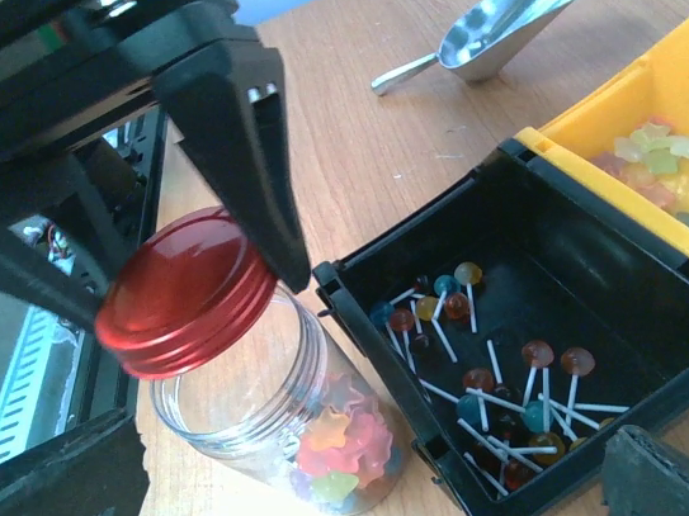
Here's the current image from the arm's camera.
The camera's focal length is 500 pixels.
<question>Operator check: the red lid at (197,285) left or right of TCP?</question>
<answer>left</answer>
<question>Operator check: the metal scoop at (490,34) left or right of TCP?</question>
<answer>right</answer>
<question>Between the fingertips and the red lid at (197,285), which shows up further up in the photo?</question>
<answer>the red lid at (197,285)</answer>
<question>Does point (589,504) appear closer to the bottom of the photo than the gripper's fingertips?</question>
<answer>yes</answer>
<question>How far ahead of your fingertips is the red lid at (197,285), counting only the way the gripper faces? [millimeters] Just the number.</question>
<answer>65</answer>
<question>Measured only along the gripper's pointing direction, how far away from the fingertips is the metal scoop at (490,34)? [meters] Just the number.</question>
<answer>0.367</answer>
